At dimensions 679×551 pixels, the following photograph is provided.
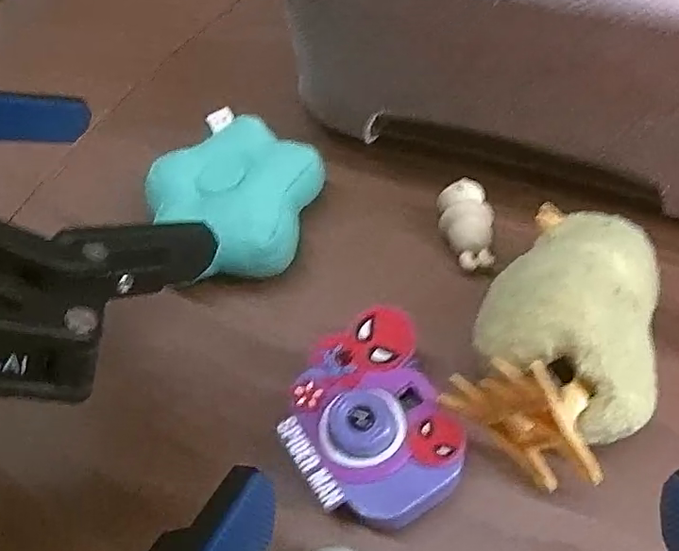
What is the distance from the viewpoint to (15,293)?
0.109 meters

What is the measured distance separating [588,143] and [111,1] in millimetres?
410

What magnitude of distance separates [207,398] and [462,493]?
0.092 meters

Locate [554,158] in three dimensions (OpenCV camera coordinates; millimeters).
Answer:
(83, -47, 214)

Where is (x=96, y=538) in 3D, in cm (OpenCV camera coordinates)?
(-8.6, 8.5, 17.1)

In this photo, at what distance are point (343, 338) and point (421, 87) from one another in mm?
100

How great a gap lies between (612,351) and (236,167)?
0.156 m

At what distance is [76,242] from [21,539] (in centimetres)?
12.1

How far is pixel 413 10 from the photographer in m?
0.178

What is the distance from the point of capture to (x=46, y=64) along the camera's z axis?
37.8cm

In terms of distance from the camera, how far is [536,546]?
15.0 centimetres

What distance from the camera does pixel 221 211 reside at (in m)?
0.213

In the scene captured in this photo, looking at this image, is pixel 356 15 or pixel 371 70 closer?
pixel 356 15

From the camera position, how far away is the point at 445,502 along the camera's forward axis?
162mm

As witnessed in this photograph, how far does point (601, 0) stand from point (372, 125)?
11.7cm

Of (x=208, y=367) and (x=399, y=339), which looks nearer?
(x=399, y=339)

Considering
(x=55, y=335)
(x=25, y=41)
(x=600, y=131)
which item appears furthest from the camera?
(x=25, y=41)

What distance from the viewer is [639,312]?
0.148 m

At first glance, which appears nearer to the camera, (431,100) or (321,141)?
(431,100)

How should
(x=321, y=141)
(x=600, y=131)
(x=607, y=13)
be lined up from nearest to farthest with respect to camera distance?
(x=607, y=13)
(x=600, y=131)
(x=321, y=141)

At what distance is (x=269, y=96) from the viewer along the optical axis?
0.968ft

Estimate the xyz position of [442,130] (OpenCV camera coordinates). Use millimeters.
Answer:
(41, -60, 231)

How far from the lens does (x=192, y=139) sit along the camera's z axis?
11.13 inches
